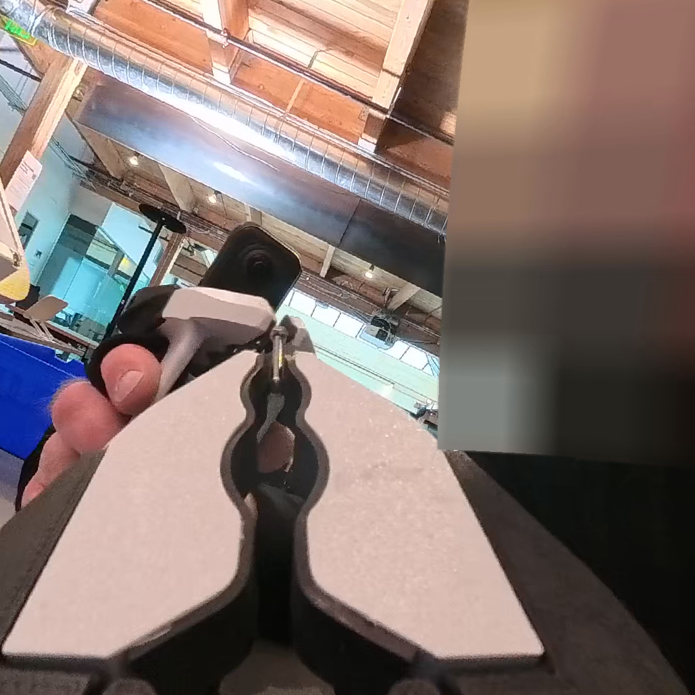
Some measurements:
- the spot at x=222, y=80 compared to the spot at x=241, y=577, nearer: the spot at x=241, y=577
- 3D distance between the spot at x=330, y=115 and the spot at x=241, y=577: 4838 millimetres
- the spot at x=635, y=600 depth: 307 millimetres
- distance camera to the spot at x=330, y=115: 4544 millimetres
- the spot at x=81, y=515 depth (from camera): 74 millimetres
